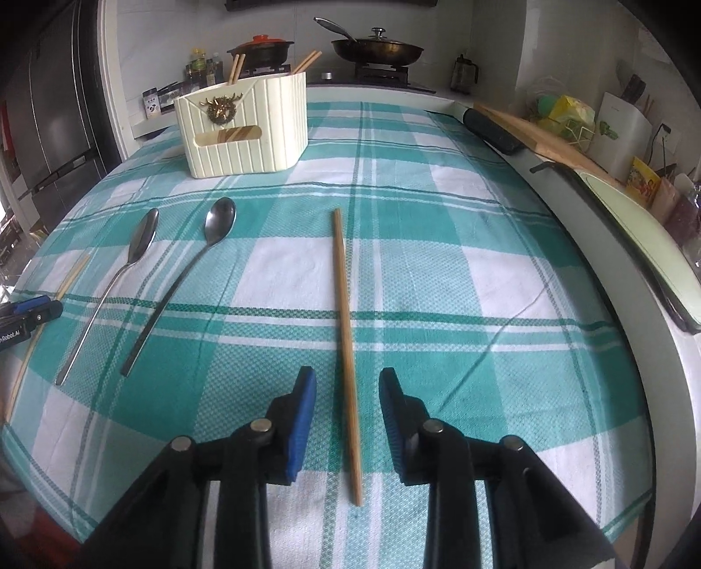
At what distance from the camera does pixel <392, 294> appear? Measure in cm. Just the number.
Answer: 18.5
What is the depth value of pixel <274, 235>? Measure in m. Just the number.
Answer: 0.225
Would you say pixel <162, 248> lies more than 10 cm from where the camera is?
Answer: yes
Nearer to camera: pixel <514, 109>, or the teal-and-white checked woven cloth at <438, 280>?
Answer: teal-and-white checked woven cloth at <438, 280>
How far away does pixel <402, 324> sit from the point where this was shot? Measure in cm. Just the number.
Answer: 17.1
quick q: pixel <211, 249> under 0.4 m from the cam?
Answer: yes
